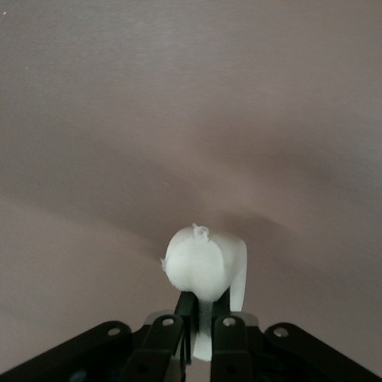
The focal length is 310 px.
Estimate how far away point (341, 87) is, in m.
0.17
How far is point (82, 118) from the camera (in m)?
0.18
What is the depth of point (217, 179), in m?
0.19
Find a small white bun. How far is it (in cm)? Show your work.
Pixel: (203, 263)
Opposite edges: (195, 357), (208, 227)
Apparent size = sqrt((208 - 195)^2 + (357 - 227)^2) = 131 px
Actual size ≈ 6.5 cm
Distance from the camera = focal length * actual size / apparent size = 310 * 6.5 / 131 = 15.4 cm
